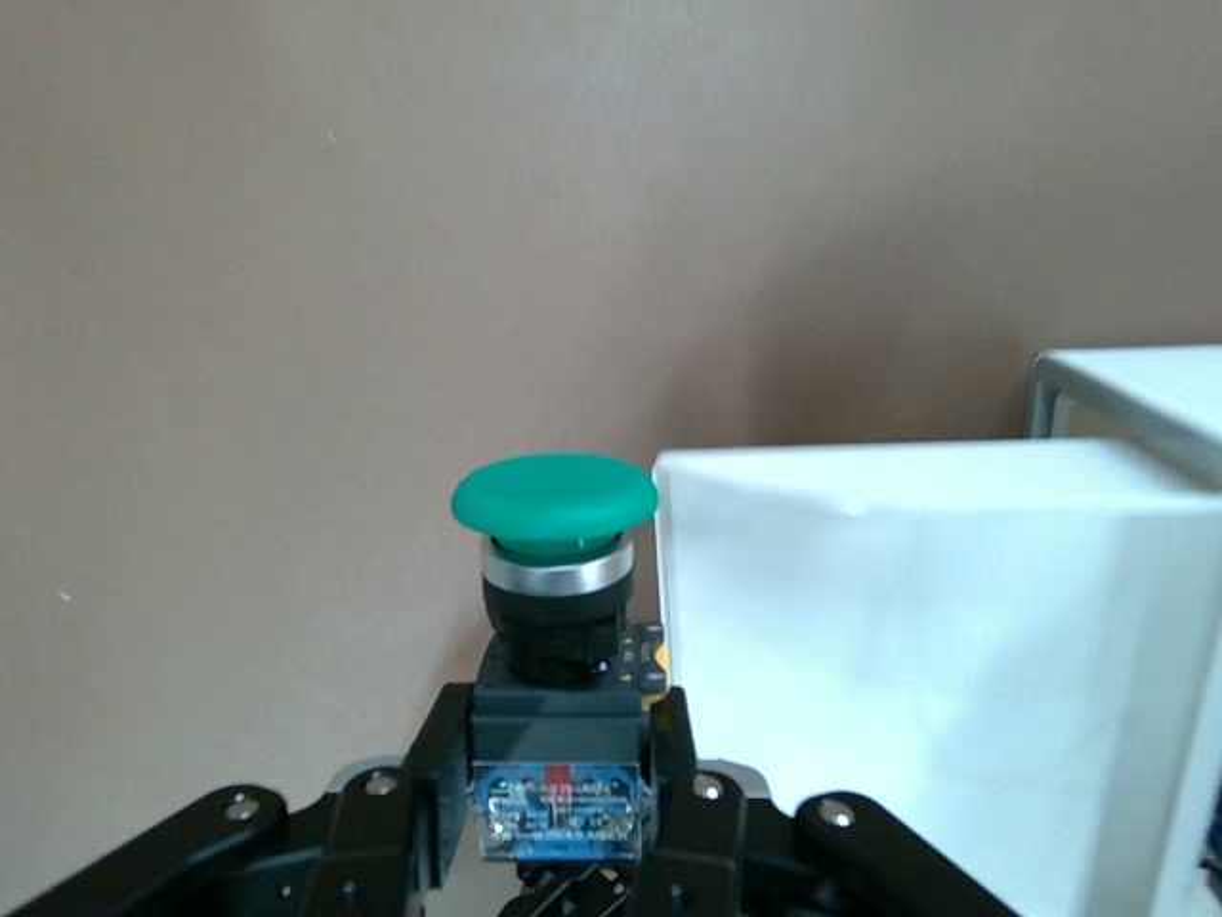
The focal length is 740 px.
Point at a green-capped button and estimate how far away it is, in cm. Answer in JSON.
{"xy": [556, 501], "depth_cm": 13.0}
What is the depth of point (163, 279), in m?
0.357
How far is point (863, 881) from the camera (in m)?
0.095
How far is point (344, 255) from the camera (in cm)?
34.4
